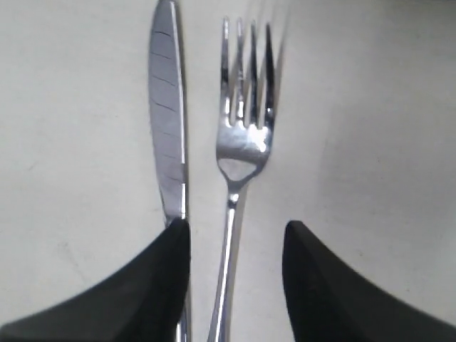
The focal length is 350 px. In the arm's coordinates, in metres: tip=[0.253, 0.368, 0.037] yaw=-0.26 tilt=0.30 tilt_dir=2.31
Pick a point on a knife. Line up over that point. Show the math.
Knife: at (167, 121)
Where the gripper would land: (253, 211)
Offset right in the image ~ -0.043 m
Offset up in the image ~ 0.040 m
Image right, in the arm's axes = (cos(yaw), sin(yaw)) = (cos(-0.26), sin(-0.26)) = (0.966, -0.257)
Image up, in the arm's axes = (-sin(yaw), cos(yaw)) = (0.257, 0.966)
Move = offset right * image right + offset up * image up = -0.043 * (0.966, -0.257) + 0.040 * (0.257, 0.966) = (-0.031, 0.050) m
Goal = tip + move = (0.253, 0.368) + (-0.031, 0.050) = (0.222, 0.418) m
Length of the move = sqrt((-0.031)**2 + 0.050**2) = 0.059 m
Lined up before moving (within 0.02 m)? 0.059 >= 0.02, so no
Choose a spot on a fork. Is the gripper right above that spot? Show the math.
Fork: at (246, 136)
Where the gripper would land: (253, 211)
Offset right in the image ~ -0.004 m
Offset up in the image ~ 0.035 m
Image right, in the arm's axes = (cos(yaw), sin(yaw)) = (cos(-0.26), sin(-0.26)) = (0.966, -0.257)
Image up, in the arm's axes = (-sin(yaw), cos(yaw)) = (0.257, 0.966)
Move = offset right * image right + offset up * image up = -0.004 * (0.966, -0.257) + 0.035 * (0.257, 0.966) = (0.005, 0.035) m
Goal = tip + move = (0.253, 0.368) + (0.005, 0.035) = (0.258, 0.403) m
Length of the move = sqrt(0.005**2 + 0.035**2) = 0.035 m
Lined up (within 0.02 m)? 0.035 >= 0.02, so no
